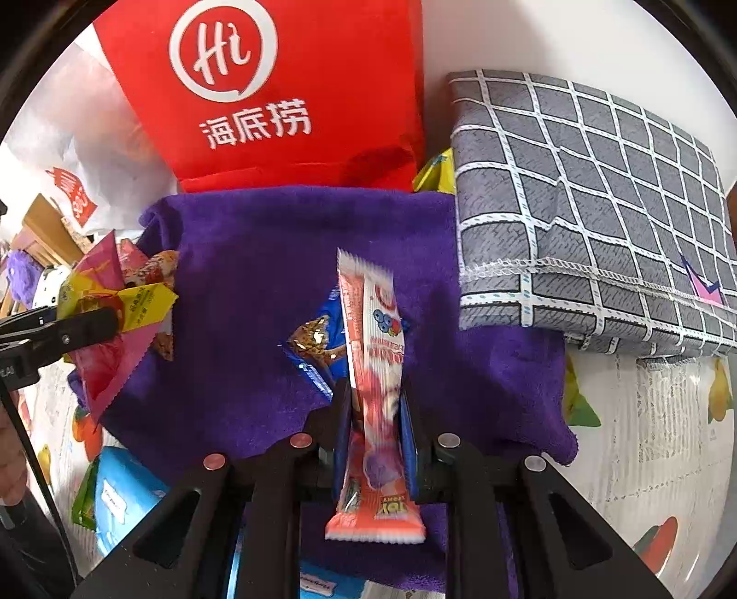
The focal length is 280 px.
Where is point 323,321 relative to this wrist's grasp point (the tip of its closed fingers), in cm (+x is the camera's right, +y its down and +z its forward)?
(-2.9, -3.2, 2.6)

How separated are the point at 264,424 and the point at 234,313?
8.0cm

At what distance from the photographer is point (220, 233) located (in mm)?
215

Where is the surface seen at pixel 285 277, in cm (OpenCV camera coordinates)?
(-6.0, -2.5, 18.8)

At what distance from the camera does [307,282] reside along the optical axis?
18.2cm

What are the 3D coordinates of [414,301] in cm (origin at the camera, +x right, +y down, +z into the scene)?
(2.4, -0.7, 16.7)

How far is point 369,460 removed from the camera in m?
0.094

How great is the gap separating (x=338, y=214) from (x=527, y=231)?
0.406 ft

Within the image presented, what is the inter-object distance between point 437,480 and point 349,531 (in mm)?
38

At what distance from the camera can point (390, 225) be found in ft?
0.597

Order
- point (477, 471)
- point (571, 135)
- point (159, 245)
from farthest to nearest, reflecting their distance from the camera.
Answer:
point (159, 245)
point (571, 135)
point (477, 471)

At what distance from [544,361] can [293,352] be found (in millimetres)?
127

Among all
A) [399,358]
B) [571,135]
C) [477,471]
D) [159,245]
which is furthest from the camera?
[159,245]

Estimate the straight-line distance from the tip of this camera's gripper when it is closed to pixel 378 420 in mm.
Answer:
32

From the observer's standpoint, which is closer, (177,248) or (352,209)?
(352,209)

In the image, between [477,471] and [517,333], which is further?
[517,333]

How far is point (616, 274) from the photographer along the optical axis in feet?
0.365

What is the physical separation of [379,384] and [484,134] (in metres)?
0.165

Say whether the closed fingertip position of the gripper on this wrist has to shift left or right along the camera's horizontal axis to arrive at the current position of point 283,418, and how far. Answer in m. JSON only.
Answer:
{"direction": "left", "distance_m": 0.051}

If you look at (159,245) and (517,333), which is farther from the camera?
(159,245)

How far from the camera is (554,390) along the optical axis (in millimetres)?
105

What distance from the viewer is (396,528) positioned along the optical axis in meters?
0.078

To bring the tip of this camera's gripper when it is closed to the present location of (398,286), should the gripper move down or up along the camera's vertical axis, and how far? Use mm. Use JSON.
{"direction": "up", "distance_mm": 53}

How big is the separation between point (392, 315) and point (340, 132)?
4.73 inches

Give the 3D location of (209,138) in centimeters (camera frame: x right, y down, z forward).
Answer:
(-12.6, -13.5, 16.2)

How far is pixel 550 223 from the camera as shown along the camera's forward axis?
0.123m

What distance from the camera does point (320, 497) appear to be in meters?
0.064
